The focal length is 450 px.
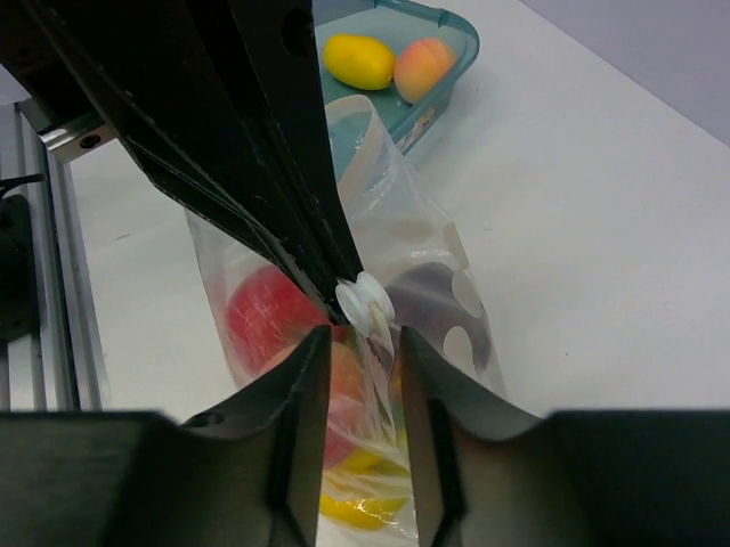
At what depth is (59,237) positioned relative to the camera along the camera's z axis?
501 millimetres

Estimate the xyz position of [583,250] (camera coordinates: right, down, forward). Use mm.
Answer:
(214, -28, 445)

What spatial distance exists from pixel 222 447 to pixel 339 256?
81mm

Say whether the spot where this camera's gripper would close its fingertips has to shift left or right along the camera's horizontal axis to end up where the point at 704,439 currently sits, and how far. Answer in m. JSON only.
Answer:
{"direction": "right", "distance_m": 0.026}

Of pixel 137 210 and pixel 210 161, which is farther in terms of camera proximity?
pixel 137 210

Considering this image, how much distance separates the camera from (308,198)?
0.360 ft

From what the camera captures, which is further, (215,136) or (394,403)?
(394,403)

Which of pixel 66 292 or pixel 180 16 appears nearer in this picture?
pixel 180 16

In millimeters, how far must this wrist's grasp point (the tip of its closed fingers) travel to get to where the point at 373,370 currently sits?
16

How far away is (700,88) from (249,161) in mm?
609

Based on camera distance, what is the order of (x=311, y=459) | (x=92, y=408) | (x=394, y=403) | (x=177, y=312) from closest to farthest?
(x=311, y=459)
(x=394, y=403)
(x=92, y=408)
(x=177, y=312)

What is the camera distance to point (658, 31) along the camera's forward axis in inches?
20.68

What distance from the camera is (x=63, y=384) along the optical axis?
402 mm

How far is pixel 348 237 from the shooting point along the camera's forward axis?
121mm

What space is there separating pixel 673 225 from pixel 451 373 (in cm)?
46.6

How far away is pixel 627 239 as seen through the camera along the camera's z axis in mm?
448

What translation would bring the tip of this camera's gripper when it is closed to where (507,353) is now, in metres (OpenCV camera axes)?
(0.122, 0.047, 0.242)

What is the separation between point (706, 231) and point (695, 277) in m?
0.062

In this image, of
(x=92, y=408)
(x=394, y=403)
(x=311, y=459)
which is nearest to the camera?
(x=311, y=459)

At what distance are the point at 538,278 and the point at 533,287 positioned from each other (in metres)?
0.012

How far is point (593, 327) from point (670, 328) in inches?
2.62

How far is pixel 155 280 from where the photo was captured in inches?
17.99

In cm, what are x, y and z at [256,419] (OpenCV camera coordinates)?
(-1.9, 2.3, 7.4)

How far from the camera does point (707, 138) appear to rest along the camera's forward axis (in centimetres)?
51.6

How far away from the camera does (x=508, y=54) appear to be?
631 mm

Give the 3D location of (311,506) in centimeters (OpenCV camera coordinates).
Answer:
(-1.3, 5.0, 9.7)

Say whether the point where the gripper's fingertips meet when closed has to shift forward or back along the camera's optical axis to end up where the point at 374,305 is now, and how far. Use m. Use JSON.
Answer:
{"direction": "back", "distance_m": 0.033}
